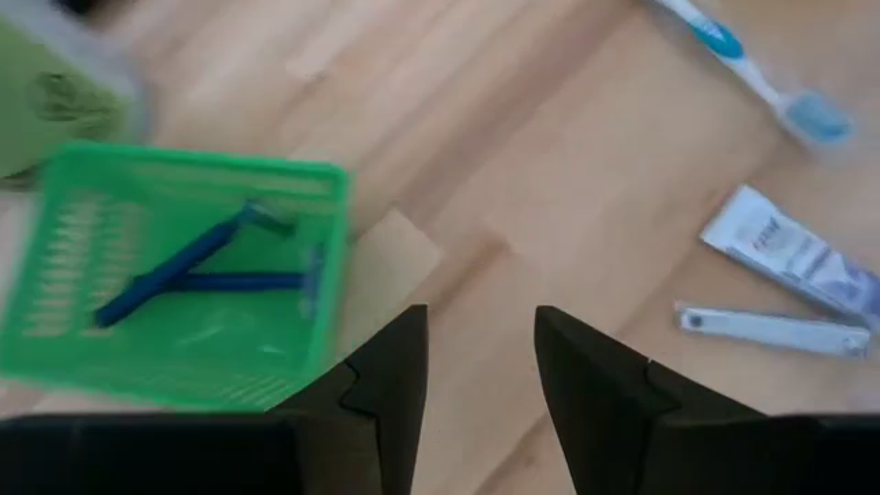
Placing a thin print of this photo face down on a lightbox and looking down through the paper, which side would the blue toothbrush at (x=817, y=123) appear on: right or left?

left

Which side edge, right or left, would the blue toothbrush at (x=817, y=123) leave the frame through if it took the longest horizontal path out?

left

